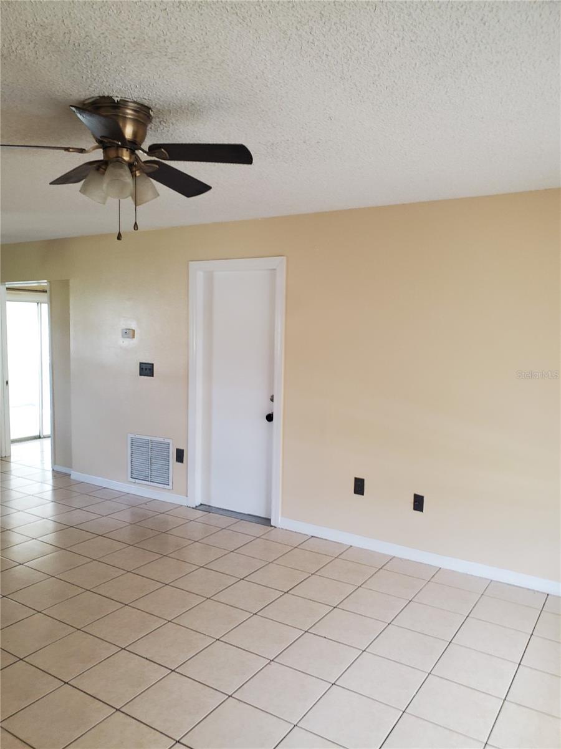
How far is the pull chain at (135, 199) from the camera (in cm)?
220.0
